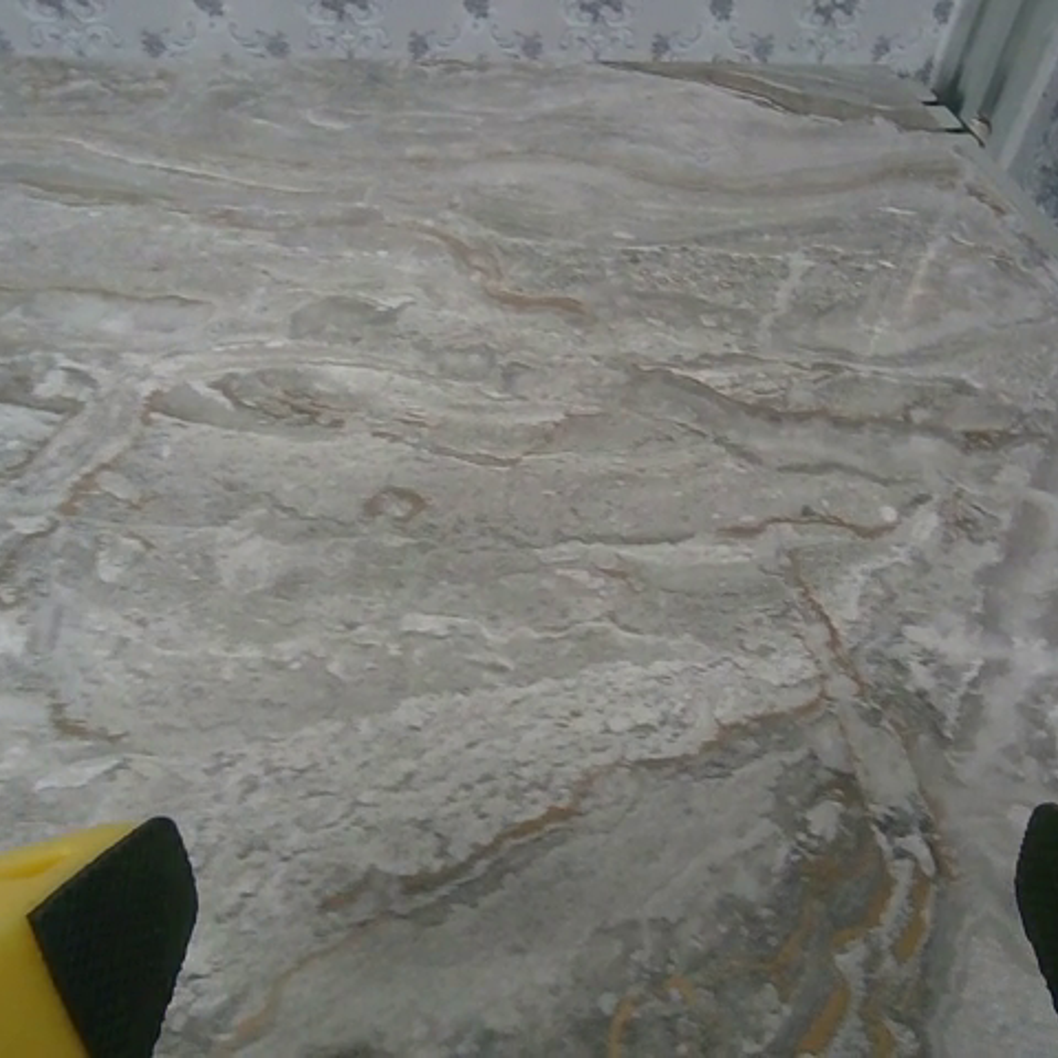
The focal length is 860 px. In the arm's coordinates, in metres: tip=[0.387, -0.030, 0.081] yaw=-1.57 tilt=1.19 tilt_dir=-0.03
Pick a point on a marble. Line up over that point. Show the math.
Marble: pixel (594, 512)
Where the gripper would land: (578, 1013)
Offset right in the image ≈ 0.003 m
Offset up in the image ≈ 0.111 m
Image right, in the arm's axes = (cos(yaw), sin(yaw)) = (cos(-1.57), sin(-1.57)) = (0.001, -1.000)
Image up, in the arm's axes = (-sin(yaw), cos(yaw)) = (1.000, 0.001)
Move = offset right × image right + offset up × image up = 0.003 × (0.001, -1.000) + 0.111 × (1.000, 0.001) = (0.111, -0.003) m
New position = tip + move = (0.387, -0.030) + (0.111, -0.003) = (0.498, -0.033) m
Distance to move = √(0.111² + (-0.003)²) = 0.111 m
Lined up already (within 0.02 m)? 0.111 ≥ 0.02, so no
